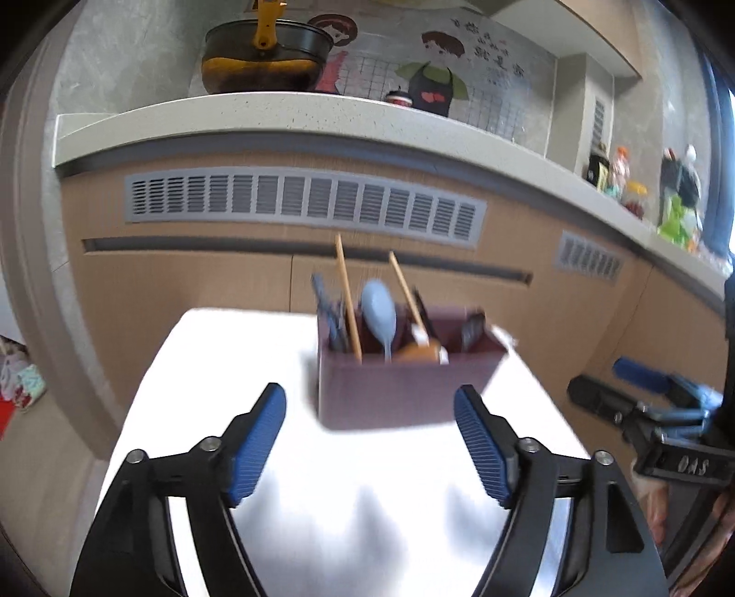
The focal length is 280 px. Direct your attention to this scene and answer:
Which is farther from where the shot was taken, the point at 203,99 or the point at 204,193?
the point at 204,193

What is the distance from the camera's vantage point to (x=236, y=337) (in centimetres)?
36.9

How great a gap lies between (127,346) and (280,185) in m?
0.472

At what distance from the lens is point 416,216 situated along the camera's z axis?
0.403 metres

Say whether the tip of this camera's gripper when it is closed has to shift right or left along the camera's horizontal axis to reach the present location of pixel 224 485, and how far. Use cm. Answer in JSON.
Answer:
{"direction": "left", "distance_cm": 3.9}

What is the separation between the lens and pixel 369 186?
0.372m

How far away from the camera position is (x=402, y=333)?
30.1 cm

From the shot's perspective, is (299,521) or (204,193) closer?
(299,521)

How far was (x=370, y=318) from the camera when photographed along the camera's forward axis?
0.279 metres

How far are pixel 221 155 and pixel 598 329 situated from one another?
953 millimetres

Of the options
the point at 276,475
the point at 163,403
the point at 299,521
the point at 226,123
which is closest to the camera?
the point at 299,521

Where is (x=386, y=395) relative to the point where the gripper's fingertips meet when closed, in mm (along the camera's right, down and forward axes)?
(16, 41, 115)

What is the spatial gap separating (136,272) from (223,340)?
9.08 inches

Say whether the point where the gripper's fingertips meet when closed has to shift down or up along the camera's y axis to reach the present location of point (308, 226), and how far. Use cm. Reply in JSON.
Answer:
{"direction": "up", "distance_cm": 15.6}

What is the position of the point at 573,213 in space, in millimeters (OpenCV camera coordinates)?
(403, -191, 426)

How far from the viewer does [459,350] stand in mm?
328

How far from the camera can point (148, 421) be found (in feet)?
0.698

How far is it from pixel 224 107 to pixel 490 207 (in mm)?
423

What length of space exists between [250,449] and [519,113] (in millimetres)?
1243

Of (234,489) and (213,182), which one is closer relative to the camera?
(234,489)

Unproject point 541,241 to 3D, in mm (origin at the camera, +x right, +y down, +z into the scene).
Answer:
(326, -131, 449)

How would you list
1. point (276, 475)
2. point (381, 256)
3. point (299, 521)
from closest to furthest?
1. point (299, 521)
2. point (276, 475)
3. point (381, 256)

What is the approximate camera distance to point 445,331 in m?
0.314

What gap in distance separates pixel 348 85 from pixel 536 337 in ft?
3.029

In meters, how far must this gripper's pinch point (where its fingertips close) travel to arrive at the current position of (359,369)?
0.094

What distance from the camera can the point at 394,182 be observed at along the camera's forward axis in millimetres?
373

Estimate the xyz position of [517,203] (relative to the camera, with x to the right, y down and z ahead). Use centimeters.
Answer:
(25.3, -18.2, 40.8)
